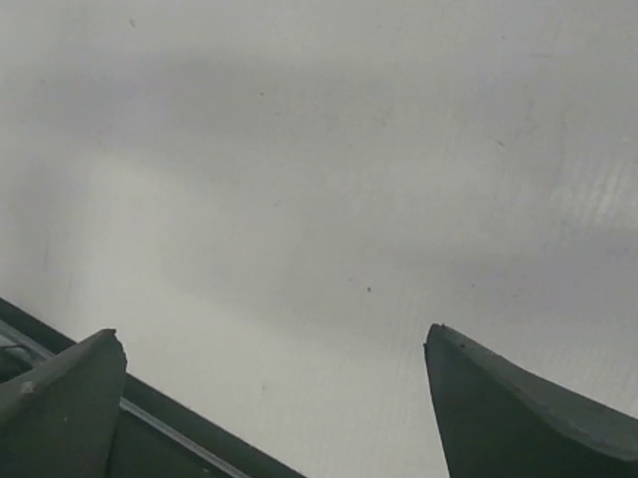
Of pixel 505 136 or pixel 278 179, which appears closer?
pixel 505 136

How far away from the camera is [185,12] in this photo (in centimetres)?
39.8

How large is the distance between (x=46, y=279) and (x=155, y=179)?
0.175 metres

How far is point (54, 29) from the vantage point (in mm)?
481

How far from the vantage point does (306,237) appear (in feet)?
1.151

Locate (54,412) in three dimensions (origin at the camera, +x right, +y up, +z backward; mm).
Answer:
(-48, -32, -99)

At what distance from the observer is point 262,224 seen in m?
0.368

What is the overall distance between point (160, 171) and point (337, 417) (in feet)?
0.710

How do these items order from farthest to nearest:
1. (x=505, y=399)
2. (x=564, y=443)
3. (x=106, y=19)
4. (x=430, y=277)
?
(x=106, y=19) → (x=430, y=277) → (x=505, y=399) → (x=564, y=443)

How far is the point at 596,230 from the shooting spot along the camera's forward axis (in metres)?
0.267

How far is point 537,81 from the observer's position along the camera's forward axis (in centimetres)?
27.8

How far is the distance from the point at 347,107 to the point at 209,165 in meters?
0.111

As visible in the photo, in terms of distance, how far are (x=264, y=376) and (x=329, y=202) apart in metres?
0.124

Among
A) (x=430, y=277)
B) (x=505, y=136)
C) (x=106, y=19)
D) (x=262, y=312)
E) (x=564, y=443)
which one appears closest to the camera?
(x=564, y=443)

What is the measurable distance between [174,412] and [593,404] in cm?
37.4

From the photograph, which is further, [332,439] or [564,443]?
[332,439]

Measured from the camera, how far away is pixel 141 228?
43.1 cm

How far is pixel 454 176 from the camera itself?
0.301 metres

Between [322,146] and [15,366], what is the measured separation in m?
0.379

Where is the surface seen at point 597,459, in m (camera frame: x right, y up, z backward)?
(0.034, -0.027, -0.071)

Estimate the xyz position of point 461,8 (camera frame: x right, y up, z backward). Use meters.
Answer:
(0.071, 0.115, -0.296)

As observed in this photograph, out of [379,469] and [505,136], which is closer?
[505,136]

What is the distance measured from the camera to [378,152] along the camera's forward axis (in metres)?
0.323
